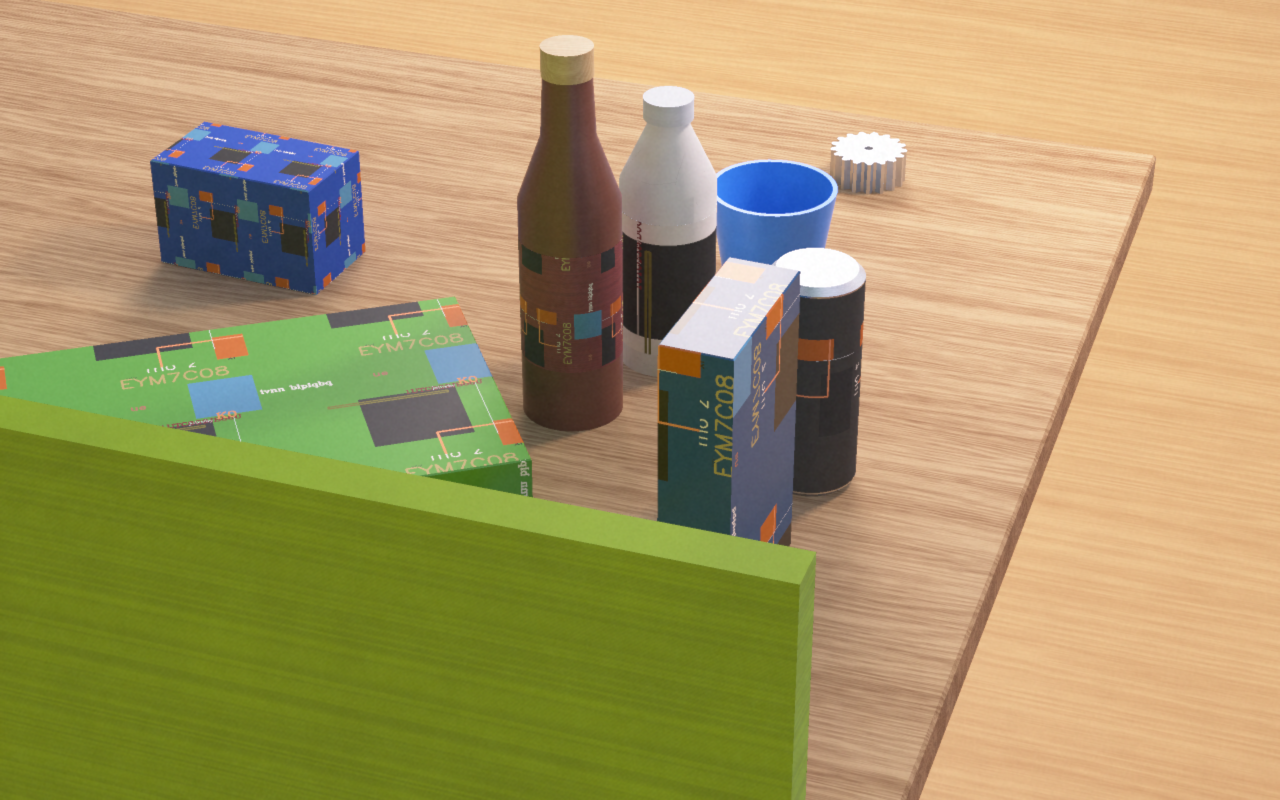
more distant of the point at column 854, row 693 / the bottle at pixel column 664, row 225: The bottle at pixel column 664, row 225.
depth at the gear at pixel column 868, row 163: 1.71 meters.
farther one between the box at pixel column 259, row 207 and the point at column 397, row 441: The box at pixel column 259, row 207.
